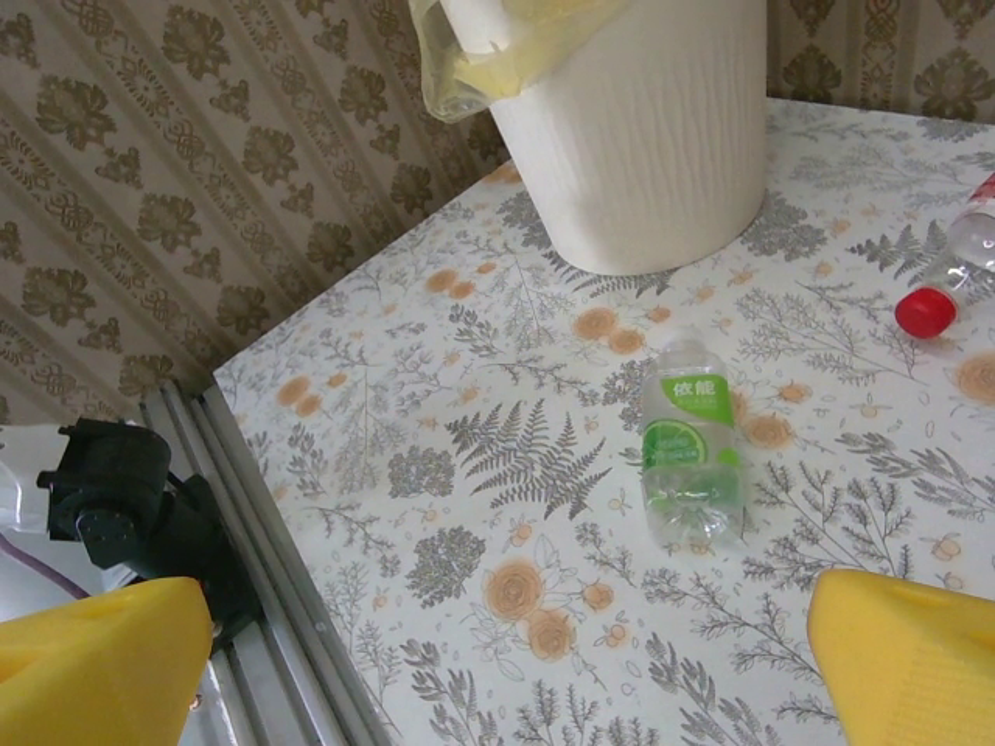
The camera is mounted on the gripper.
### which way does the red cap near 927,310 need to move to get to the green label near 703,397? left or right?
Left

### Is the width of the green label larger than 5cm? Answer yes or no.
No

